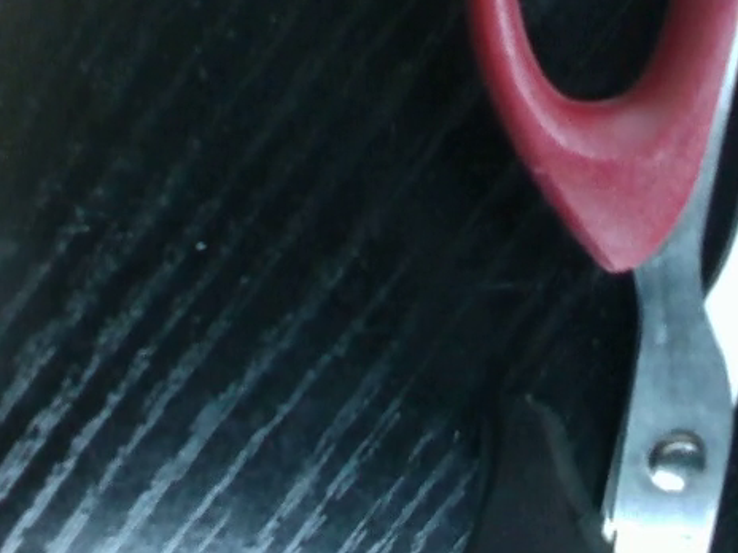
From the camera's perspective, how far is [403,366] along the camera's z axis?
11.7 centimetres

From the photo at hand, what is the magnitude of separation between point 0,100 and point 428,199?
0.048 metres

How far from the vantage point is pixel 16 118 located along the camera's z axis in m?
0.103

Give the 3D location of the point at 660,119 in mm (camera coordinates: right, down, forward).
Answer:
(30, -16, 101)

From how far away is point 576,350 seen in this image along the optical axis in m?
0.117

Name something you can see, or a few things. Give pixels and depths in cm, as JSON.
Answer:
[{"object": "scissors", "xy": [675, 461], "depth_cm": 12.4}]

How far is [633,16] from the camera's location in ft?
0.340

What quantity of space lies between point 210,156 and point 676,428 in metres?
0.065

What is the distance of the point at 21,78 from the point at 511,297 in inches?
2.36

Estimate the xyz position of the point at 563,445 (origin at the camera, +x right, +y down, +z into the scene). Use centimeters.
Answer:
(2.0, 1.7, 9.7)

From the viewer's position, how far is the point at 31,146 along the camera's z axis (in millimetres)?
105

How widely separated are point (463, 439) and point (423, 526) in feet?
0.044

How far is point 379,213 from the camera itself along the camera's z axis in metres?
0.110

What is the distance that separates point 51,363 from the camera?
0.114 meters

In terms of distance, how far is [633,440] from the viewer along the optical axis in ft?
0.392
